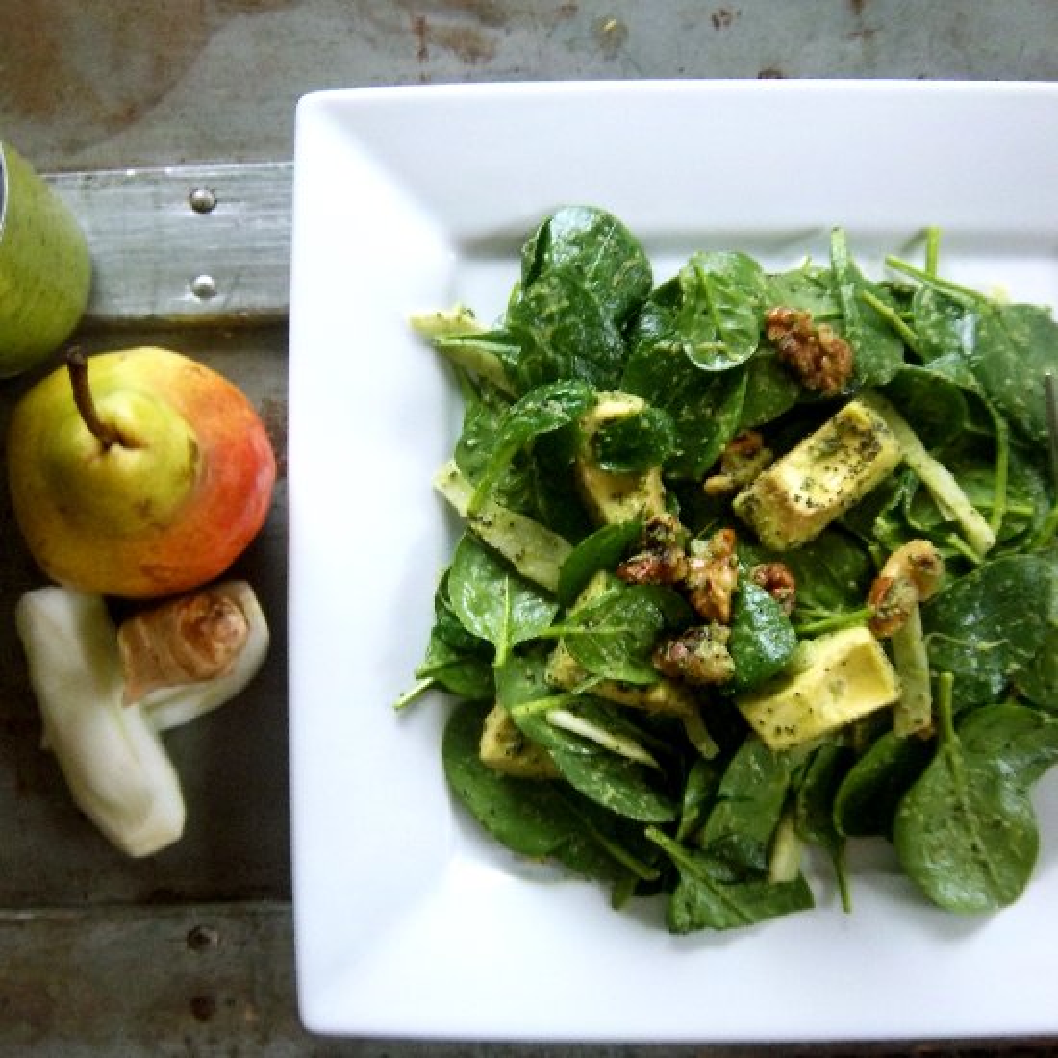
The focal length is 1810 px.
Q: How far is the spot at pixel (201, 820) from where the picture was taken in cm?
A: 54.9 cm
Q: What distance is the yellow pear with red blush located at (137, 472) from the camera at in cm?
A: 46.8 cm
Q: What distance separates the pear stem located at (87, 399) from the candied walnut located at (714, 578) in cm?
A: 16.5 cm
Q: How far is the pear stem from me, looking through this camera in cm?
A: 44.4 cm
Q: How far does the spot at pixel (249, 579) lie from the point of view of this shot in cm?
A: 54.8 cm
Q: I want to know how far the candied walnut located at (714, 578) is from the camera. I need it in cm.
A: 47.0 cm
